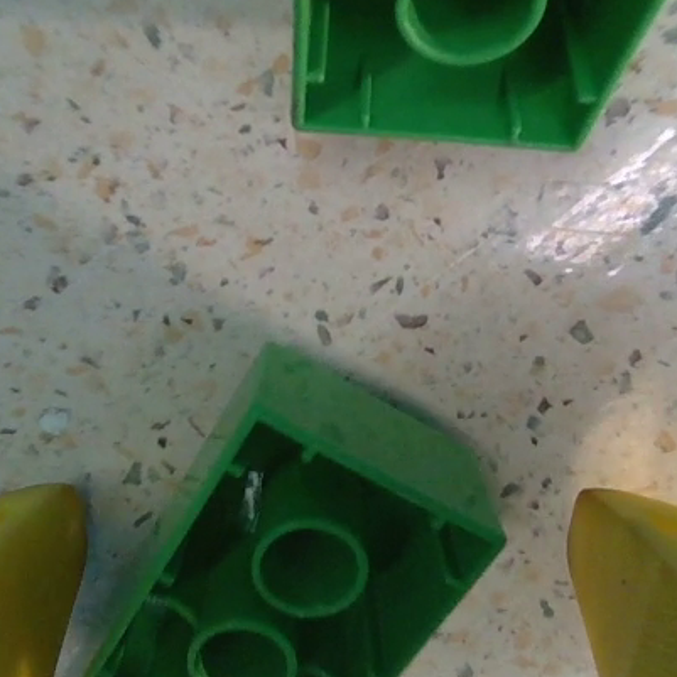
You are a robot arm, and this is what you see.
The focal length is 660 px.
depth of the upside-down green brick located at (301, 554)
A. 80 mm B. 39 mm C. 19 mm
A
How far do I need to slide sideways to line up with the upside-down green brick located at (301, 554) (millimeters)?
3 mm left
